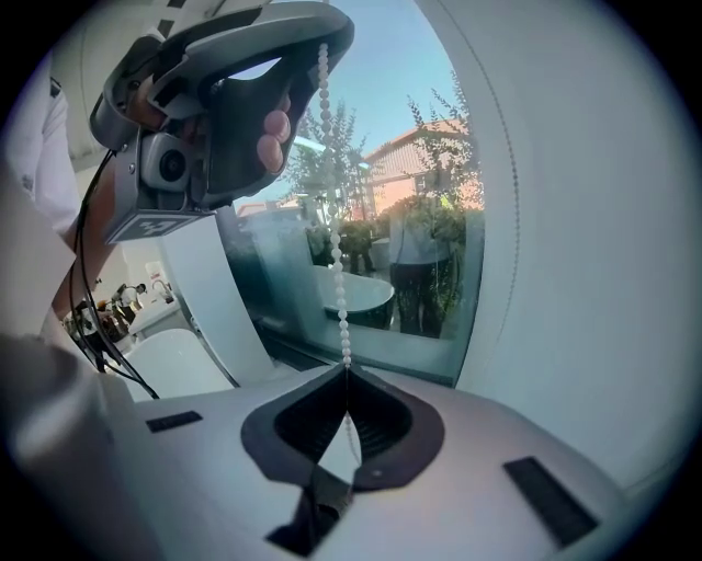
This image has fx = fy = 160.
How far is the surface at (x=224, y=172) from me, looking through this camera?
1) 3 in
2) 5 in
1
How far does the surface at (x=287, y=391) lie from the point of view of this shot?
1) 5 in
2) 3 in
2
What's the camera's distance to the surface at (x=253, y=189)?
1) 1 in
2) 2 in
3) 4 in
3
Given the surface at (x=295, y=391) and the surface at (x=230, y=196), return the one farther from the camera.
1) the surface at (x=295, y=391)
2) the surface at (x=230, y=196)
2
